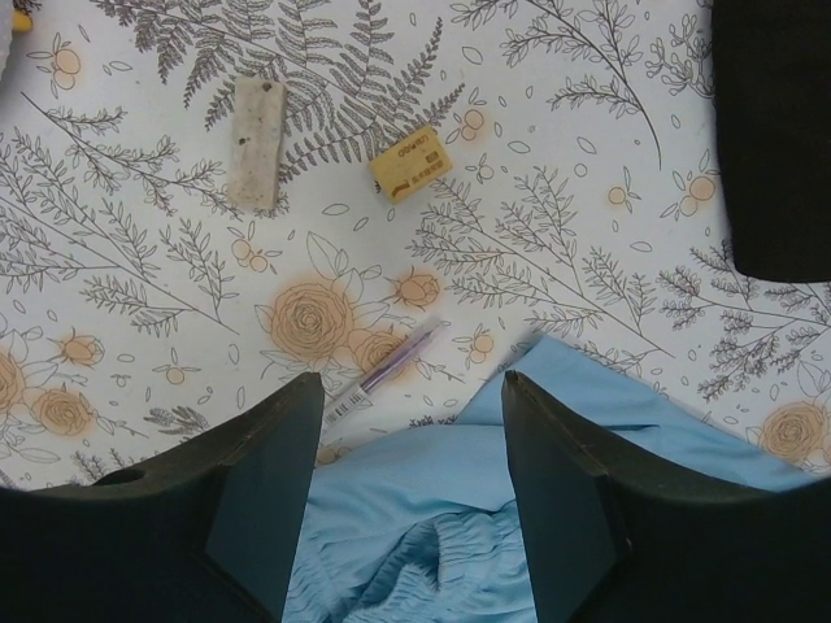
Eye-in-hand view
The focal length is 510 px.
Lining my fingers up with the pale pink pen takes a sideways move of 0.4 centimetres right.
